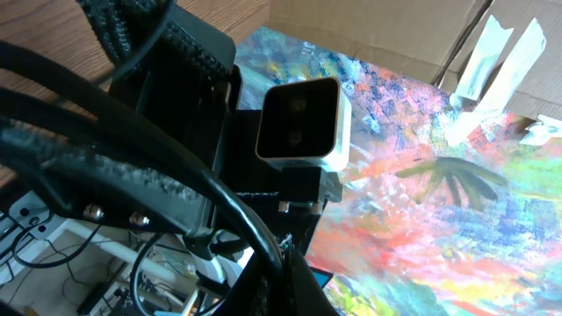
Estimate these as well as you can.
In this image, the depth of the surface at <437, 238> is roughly 1.08m.
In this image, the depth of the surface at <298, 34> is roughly 0.74m.
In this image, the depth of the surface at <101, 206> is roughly 0.12m.
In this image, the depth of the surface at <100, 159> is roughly 0.09m.
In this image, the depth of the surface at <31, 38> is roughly 0.25m.
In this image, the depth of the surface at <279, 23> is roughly 0.74m.
